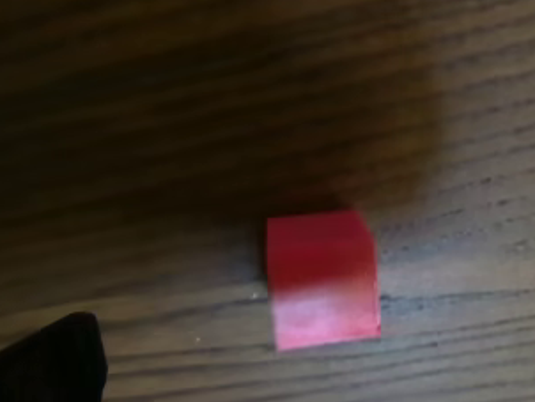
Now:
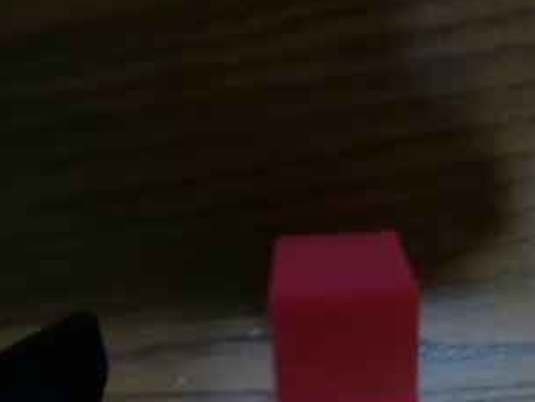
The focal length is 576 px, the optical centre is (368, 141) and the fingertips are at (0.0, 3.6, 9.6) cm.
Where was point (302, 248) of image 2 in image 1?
[286, 225]
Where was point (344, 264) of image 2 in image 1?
[320, 230]
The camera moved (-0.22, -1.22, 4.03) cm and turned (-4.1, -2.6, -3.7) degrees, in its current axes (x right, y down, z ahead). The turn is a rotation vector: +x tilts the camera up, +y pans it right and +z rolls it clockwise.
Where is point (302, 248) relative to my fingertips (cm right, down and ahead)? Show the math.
In image 1: (286, 225)
Lens distortion: small
With the camera's turn undone = (286, 225) rotated by (4.1, 2.6, 3.7) degrees = (309, 178)
Disparity in y = 178 - 248 = -70 px
Pixels from centre = 178 - 141 = 37 px
Depth = (focal length · move down - pixels from centre · move ahead) / disparity = (576 · (-1.22) - 37 · 4.03) / (-70) = (-702.72 - 149.11) / (-70) = -851.83 / (-70) = 12.2 cm
Right of the camera = (x - centre x) · depth / focal length = (302 - 368) · 12.2 / 576 = -1.4 cm
Down from the camera = (y - centre y) · depth / focal length = (248 - 141) · 12.2 / 576 = 2.3 cm
Offset = (right, down, depth) - fingertips = (-1.4, 2.3, 12.2) - (0.0, 3.6, 9.6) = (-1.4, -1.3, 2.6) cm
Between the fingers? no
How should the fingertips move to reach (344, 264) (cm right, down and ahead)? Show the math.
In image 1: (320, 230)
Lens distortion: small
With the camera's turn undone = (320, 230) rotated by (4.1, 2.6, 3.7) degrees = (342, 186)
Disparity in y = 186 - 264 = -78 px
Pixels from centre = 186 - 141 = 45 px
Depth = (focal length · move down - pixels from centre · move ahead) / disparity = (576 · (-1.22) - 45 · 4.03) / (-78) = (-702.72 - 181.35) / (-78) = -884.07 / (-78) = 11.3 cm
Right of the camera = (x - centre x) · depth / focal length = (344 - 368) · 11.3 / 576 = -0.5 cm
Down from the camera = (y - centre y) · depth / focal length = (264 - 141) · 11.3 / 576 = 2.4 cm
Offset = (right, down, depth) - fingertips = (-0.5, 2.4, 11.3) - (0.0, 3.6, 9.6) = (-0.5, -1.2, 1.7) cm
Between the fingers? no
